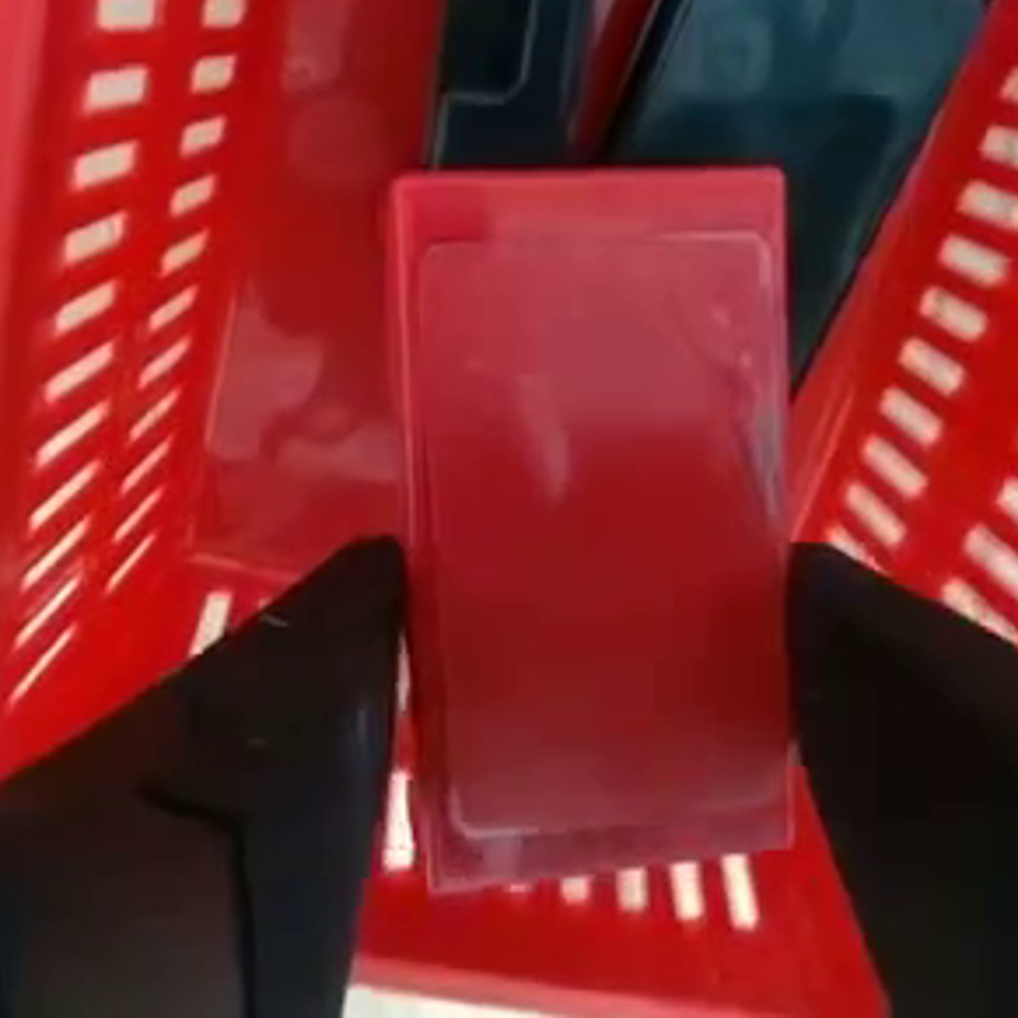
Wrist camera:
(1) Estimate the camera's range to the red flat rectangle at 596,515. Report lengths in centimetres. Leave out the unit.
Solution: 9.6
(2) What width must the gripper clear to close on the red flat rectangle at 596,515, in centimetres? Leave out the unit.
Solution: 3.2
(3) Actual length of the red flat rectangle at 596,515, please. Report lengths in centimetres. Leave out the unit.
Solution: 6.1
